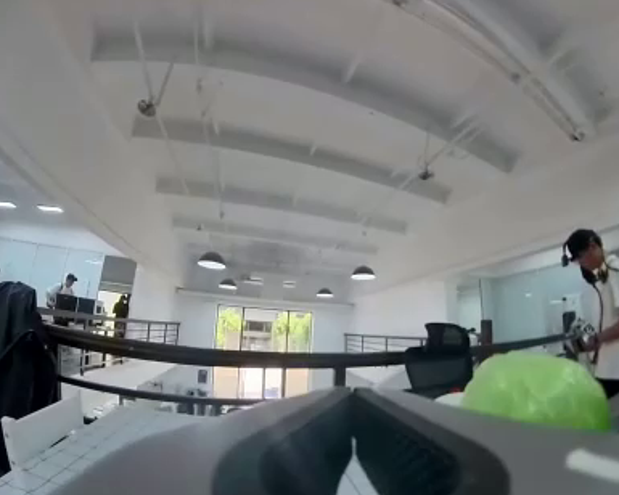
How far does the spot at (x=430, y=333) lie from the point of view of this shot (m)? Answer in a sentence.
The camera sees the spot at (x=430, y=333) at a depth of 1.09 m.
I need the actual distance from the spot at (x=430, y=333) to the spot at (x=274, y=339), not the on-screen one. Measure in m. Answer in a sentence.
The direct distance between the spot at (x=430, y=333) and the spot at (x=274, y=339) works out to 5.44 m.
How far away does the spot at (x=414, y=364) sit from the point where this was shot (m)? Answer in a sentence.
Along the camera's viewing axis, the spot at (x=414, y=364) is 1.01 m out.
Guess how far the spot at (x=274, y=339) is from the lens. Measure in m. Answer in a sentence.
Relative to the camera, the spot at (x=274, y=339) sits at a depth of 5.94 m.
